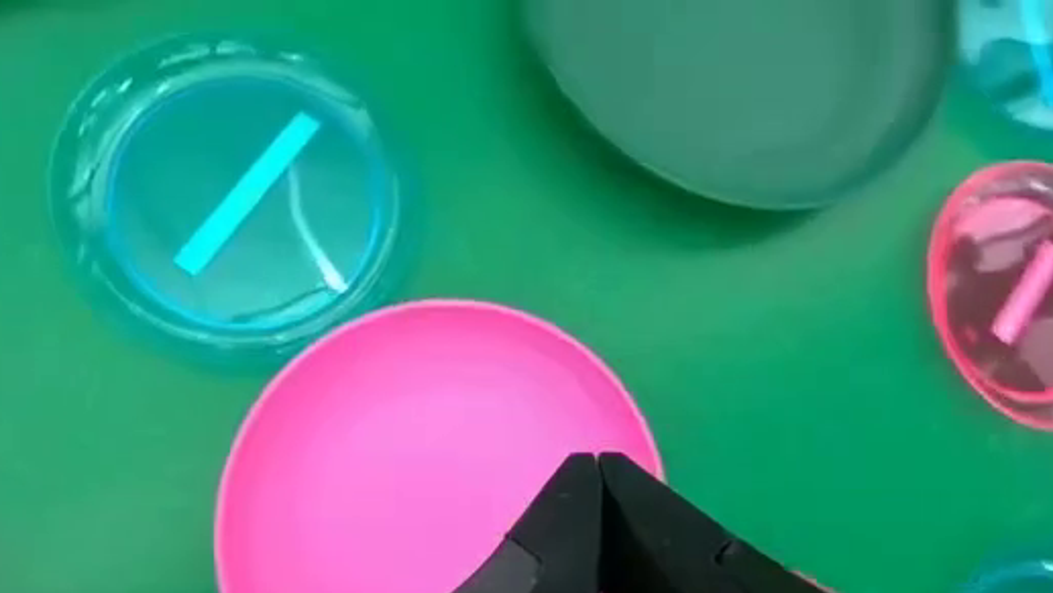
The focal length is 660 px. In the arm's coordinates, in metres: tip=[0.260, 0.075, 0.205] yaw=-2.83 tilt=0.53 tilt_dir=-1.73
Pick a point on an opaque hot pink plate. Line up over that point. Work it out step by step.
Opaque hot pink plate: pixel (414, 459)
Where the gripper would land: (440, 464)
Gap right in the image ~ -0.012 m
Gap up in the image ~ 0.003 m
Image right, in the arm's axes = (cos(yaw), sin(yaw)) = (cos(-2.83), sin(-2.83)) = (-0.952, -0.307)
Image up, in the arm's axes = (-sin(yaw), cos(yaw)) = (0.307, -0.952)
Move = gap right * image right + gap up * image up = -0.012 * (-0.952, -0.307) + 0.003 * (0.307, -0.952) = (0.012, 0.001) m
New position = tip + move = (0.260, 0.075) + (0.012, 0.001) = (0.272, 0.076) m
Length of the move = sqrt(0.012**2 + 0.001**2) = 0.012 m
Lined up before the move (within 0.02 m)? 0.012 < 0.02, so yes
